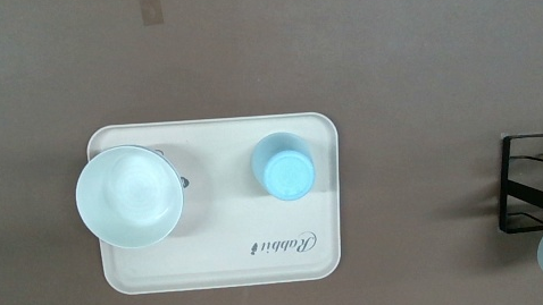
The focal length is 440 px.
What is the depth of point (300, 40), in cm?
53.0
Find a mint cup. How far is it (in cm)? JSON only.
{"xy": [130, 197], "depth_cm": 53.5}
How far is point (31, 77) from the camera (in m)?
0.52
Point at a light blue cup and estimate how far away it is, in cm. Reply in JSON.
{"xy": [284, 169], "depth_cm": 43.6}
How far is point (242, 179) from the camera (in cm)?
55.7
